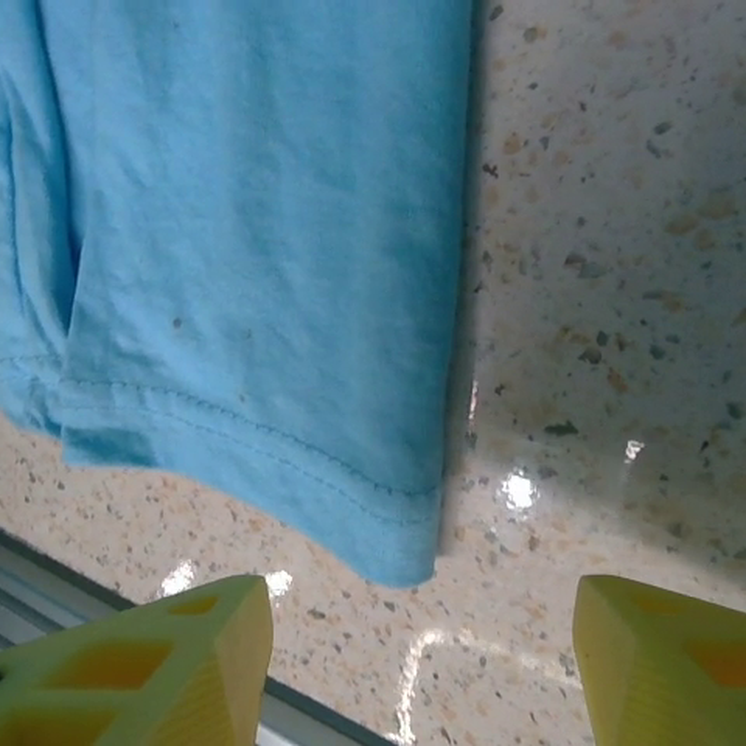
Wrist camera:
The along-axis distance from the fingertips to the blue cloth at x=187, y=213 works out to 6.5 centimetres.
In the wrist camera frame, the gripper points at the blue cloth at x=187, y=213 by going up.
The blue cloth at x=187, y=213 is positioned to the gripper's left.
